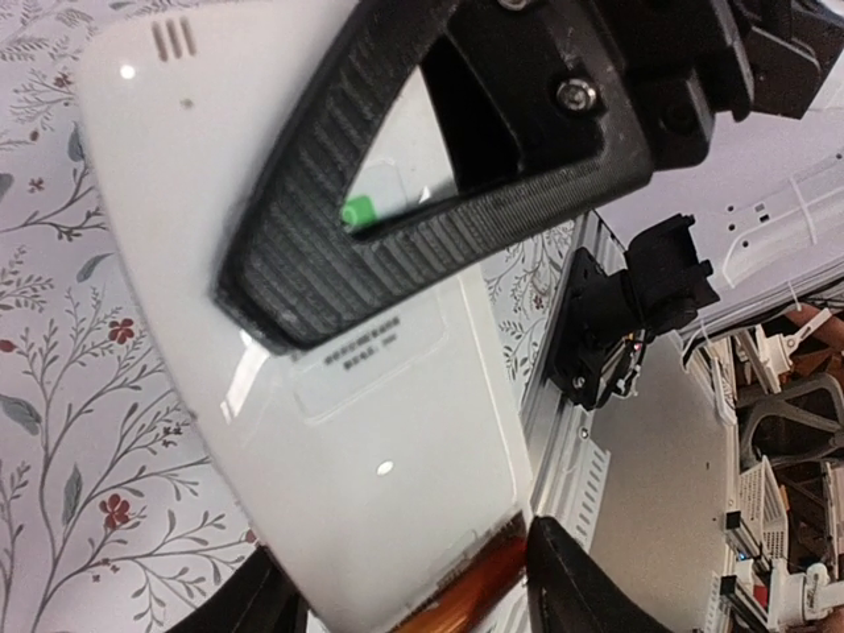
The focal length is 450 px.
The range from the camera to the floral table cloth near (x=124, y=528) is 0.158 metres.
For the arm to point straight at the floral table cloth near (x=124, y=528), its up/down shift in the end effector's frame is 0.070 metres down.
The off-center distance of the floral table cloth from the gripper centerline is 0.134 metres left.
